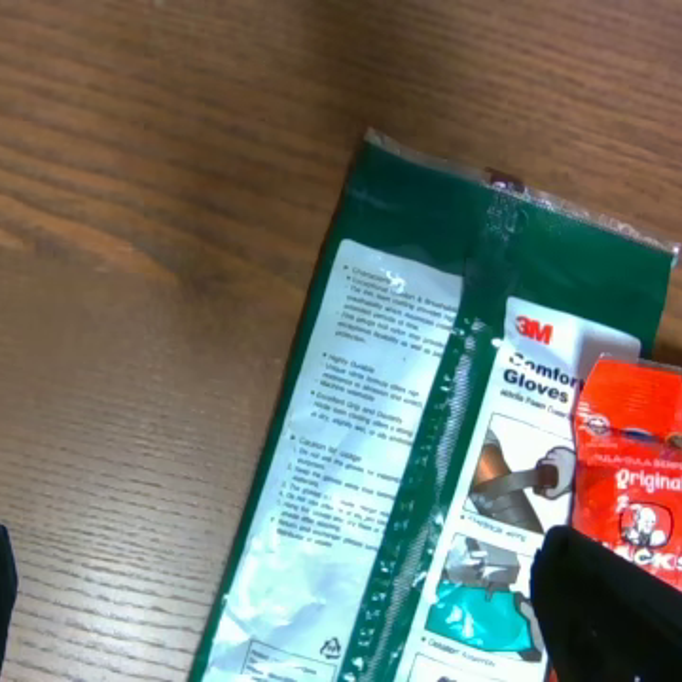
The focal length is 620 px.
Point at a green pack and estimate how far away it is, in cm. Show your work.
Pixel: (482, 287)
Opposite edges: (277, 405), (569, 500)
Size in the image = √((569 - 277)² + (500 - 405)²) = 307 px
Actual size ≈ 11.6 cm
Depth = focal length × actual size / size in the image = 620 × 11.6 / 307 = 23.4 cm
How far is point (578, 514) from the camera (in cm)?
22.9
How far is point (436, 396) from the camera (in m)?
0.236
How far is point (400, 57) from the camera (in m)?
0.255
